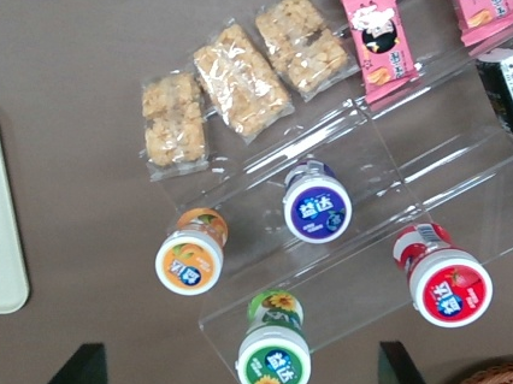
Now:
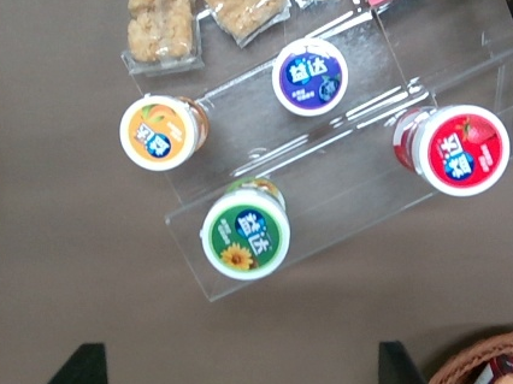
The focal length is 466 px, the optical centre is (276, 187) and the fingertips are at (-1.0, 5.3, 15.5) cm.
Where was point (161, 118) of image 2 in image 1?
[191, 254]
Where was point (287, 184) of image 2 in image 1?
[303, 293]
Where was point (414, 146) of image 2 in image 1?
[412, 285]
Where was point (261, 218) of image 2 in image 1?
[286, 355]
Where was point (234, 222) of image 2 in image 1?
[264, 359]
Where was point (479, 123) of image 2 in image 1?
[466, 271]
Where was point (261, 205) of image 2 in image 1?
[286, 345]
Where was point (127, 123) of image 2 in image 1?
[161, 259]
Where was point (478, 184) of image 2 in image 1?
[466, 318]
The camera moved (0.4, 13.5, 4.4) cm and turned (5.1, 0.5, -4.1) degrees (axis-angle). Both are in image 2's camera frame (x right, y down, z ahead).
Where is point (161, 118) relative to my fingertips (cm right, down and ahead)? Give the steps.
In image 1: (191, 254)
Lens distortion: small
With the camera's turn undone = (191, 254) rotated by (-5.1, -0.5, 4.1) degrees = (179, 291)
Shift in y = 291 - 118 = 173 px
Pixels from centre = 291 - 187 = 104 px
Depth = (focal length × move down - pixels from centre × move ahead) / shift = (466 × 13.5 - 104 × 4.4) / 173 = (6291 - 457.6) / 173 = 5833.4 / 173 = 33.7 cm
Right of the camera = (x - centre x) × depth / focal length = (161 - 276) × 33.7 / 466 = -8.3 cm
Down from the camera = (y - centre y) × depth / focal length = (118 - 187) × 33.7 / 466 = -5.0 cm
Offset = (right, down, depth) - fingertips = (-8.3, -5.0, 33.7) - (-1.0, 5.3, 15.5) = (-7.3, -10.3, 18.2) cm
Would the fingertips close on that exact spot? no
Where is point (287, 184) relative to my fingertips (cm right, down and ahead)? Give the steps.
In image 1: (303, 293)
Lens distortion: small
With the camera's turn undone = (303, 293) rotated by (-5.1, -0.5, 4.1) degrees = (290, 339)
Shift in y = 339 - 184 = 155 px
Pixels from centre = 339 - 187 = 152 px
Depth = (focal length × move down - pixels from centre × move ahead) / shift = (466 × 13.5 - 152 × 4.4) / 155 = (6291 - 668.8) / 155 = 5622.2 / 155 = 36.3 cm
Right of the camera = (x - centre x) × depth / focal length = (287 - 276) × 36.3 / 466 = 0.9 cm
Down from the camera = (y - centre y) × depth / focal length = (184 - 187) × 36.3 / 466 = -0.2 cm
Offset = (right, down, depth) - fingertips = (0.9, -0.2, 36.3) - (-1.0, 5.3, 15.5) = (1.9, -5.5, 20.8) cm
Would the fingertips close on that exact spot? no
